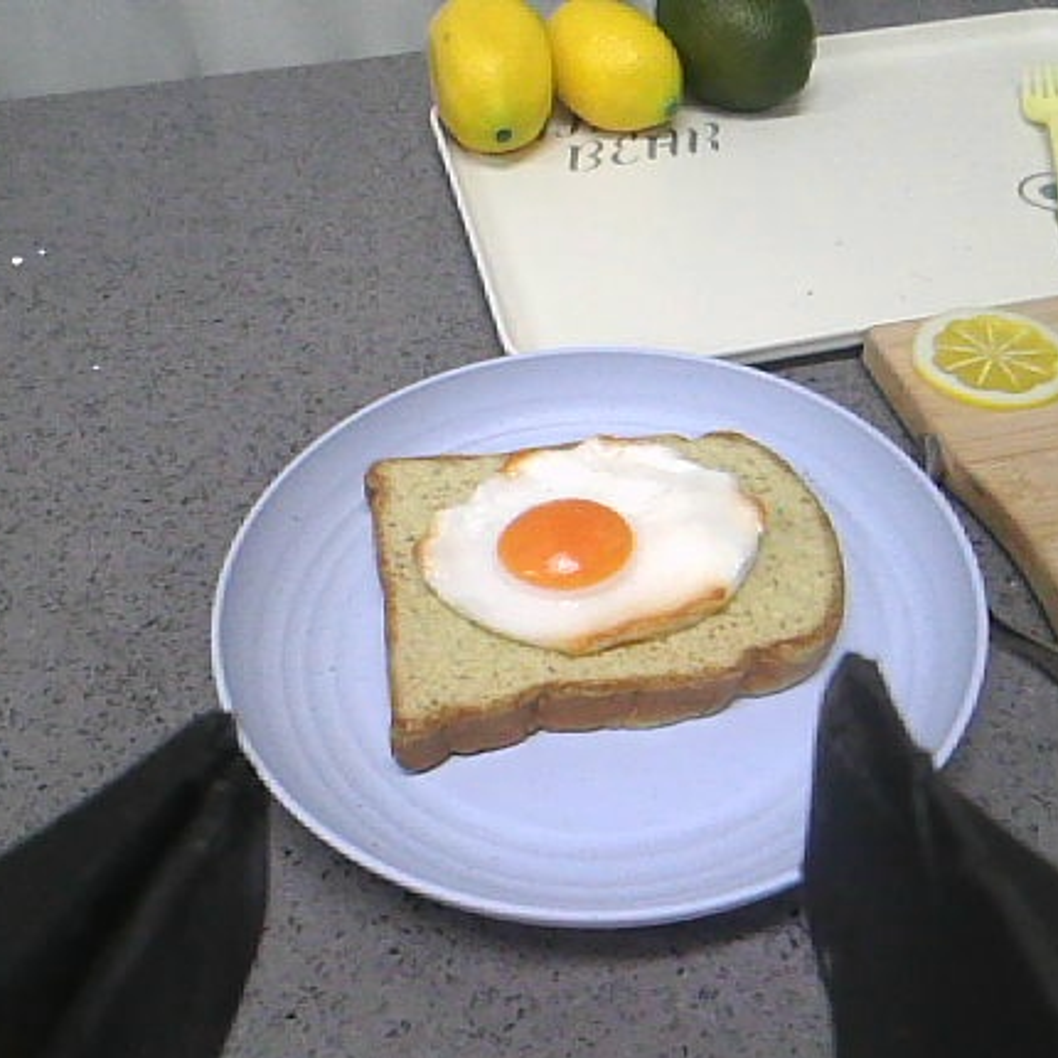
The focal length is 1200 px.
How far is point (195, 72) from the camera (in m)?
0.705
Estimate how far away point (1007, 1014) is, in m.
0.080
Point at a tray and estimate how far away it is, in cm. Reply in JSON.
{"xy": [884, 198], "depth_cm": 56.9}
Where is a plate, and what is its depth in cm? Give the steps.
Position in the image: (675, 823)
Opposite edges: (212, 638), (985, 638)
Apparent span = 985 - 212 = 773 px
True span ≈ 21.9 cm
Distance = focal length · true span / apparent span = 1200 · 21.9 / 773 = 34.0 cm
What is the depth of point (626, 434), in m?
0.436
